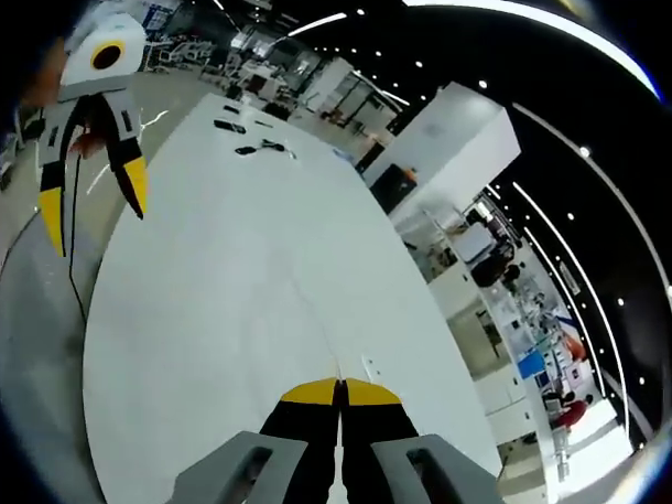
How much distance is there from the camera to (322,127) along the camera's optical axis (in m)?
5.149

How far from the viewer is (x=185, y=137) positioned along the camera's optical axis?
0.643 meters

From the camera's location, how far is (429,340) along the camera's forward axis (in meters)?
0.752

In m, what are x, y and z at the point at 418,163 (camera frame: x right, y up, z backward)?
(1.043, 1.142, -2.704)

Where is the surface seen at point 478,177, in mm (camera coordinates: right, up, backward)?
(1950, 1063, -2653)

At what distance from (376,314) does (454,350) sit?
1.565 feet

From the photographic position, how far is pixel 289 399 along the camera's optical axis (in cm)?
7.8

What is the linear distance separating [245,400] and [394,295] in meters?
0.626

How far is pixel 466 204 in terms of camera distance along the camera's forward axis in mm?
3005

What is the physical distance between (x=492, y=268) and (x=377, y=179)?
1.782 metres

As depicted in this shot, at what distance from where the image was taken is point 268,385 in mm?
337

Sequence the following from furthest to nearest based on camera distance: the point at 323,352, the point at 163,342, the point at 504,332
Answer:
the point at 504,332, the point at 323,352, the point at 163,342

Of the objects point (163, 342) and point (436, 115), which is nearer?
point (163, 342)

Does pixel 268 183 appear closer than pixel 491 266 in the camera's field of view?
Yes

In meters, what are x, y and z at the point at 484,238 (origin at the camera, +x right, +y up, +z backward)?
(1.593, 0.165, -2.144)

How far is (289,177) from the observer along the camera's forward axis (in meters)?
0.902

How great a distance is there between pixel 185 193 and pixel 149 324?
35.9 centimetres

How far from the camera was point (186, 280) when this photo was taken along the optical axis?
366mm

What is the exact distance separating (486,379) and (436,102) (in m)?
3.581

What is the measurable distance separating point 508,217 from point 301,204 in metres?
6.843

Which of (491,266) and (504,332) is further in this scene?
(491,266)

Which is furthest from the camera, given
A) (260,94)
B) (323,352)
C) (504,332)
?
(260,94)

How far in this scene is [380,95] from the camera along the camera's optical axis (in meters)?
5.264
